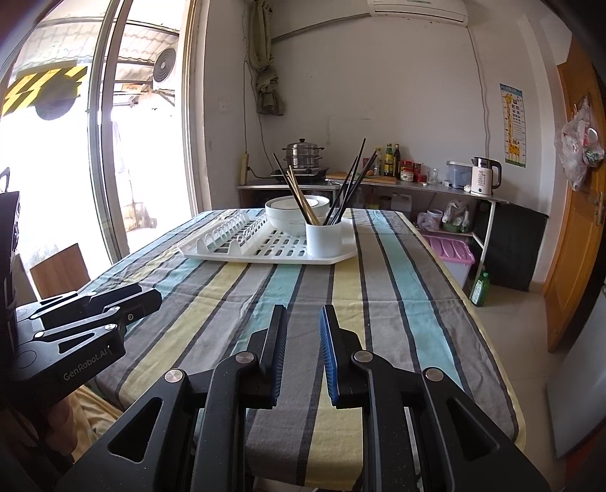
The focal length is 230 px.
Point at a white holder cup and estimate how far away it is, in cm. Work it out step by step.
Pixel: (325, 240)
Opposite edges: (307, 241), (342, 239)
Span in pixels = √((342 − 307)² + (241 − 239)²) = 35 px
True span ≈ 6.5 cm
Depth = focal length × true span / span in pixels = 230 × 6.5 / 35 = 42.7 cm
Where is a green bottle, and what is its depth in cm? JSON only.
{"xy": [480, 289], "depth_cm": 119.7}
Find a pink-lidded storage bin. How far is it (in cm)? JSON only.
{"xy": [453, 251], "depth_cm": 130.1}
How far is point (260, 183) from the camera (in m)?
1.633
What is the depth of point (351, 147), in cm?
166.9
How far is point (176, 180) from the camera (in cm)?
140.1
